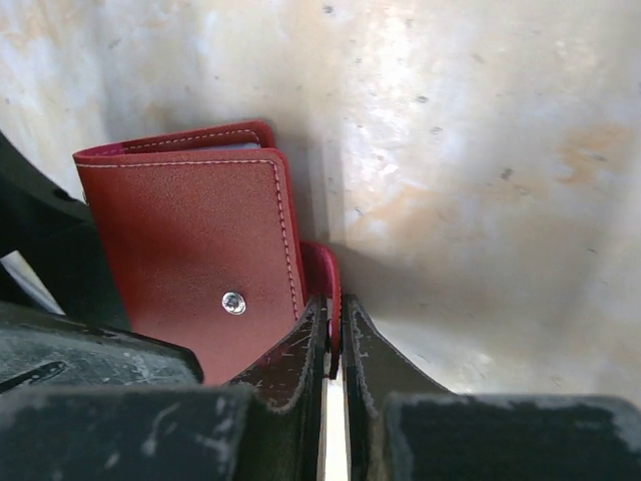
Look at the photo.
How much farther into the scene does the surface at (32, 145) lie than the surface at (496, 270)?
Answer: ~0.148 m
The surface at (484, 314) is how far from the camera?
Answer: ~0.120 m
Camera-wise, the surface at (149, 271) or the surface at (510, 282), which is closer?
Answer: the surface at (510, 282)
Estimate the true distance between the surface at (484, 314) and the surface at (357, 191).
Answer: ~0.052 m
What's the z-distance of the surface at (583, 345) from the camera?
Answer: ~0.106 m
